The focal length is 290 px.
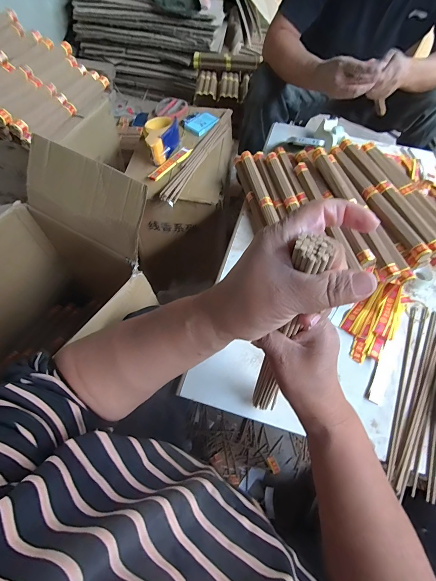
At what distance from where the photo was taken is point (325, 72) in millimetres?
707

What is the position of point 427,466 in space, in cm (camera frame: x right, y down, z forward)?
(28.8, 24.3, 39.8)

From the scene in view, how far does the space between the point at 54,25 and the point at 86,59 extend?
0.172 meters

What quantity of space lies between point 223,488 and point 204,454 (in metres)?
0.592

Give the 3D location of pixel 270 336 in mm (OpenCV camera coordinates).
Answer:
(43, 37, 237)

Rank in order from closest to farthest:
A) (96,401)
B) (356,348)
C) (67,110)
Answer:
(96,401), (356,348), (67,110)

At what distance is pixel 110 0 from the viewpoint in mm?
1359

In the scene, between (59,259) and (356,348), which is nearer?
(356,348)

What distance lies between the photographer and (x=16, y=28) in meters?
0.768

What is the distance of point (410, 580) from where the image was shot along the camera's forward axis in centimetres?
20.8

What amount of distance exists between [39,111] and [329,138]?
0.736m

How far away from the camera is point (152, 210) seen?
2.491 feet

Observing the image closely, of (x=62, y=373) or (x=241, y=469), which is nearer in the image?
(x=62, y=373)

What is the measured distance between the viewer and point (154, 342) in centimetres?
23.1

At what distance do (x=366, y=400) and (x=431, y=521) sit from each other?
0.152 metres

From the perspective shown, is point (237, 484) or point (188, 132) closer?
point (237, 484)

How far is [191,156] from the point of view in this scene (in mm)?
778

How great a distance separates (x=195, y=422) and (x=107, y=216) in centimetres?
58.5

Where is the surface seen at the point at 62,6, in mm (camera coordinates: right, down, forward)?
(-757, -1382, 1404)

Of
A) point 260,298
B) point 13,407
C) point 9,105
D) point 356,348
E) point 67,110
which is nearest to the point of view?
point 260,298

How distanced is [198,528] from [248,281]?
18.5 cm

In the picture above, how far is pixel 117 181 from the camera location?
1.751ft

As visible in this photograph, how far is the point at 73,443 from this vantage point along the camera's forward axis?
0.698 ft
